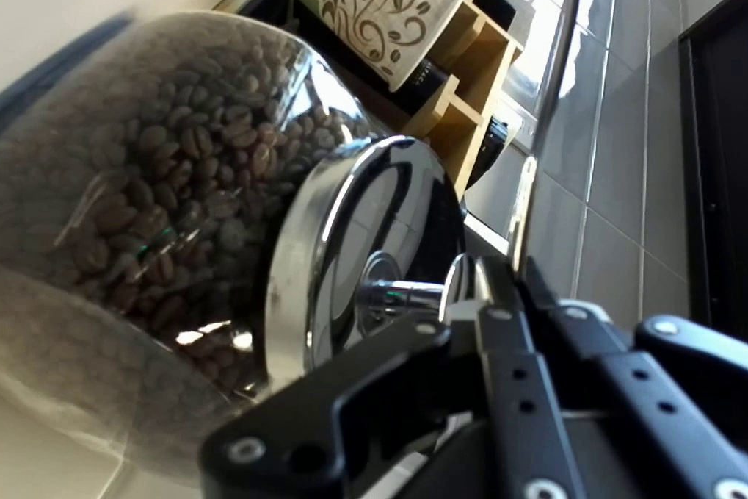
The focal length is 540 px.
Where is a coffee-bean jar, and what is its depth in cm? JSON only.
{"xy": [110, 211], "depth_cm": 15.2}
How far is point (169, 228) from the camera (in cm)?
15.6
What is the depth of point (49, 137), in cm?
16.4
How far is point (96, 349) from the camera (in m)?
0.15
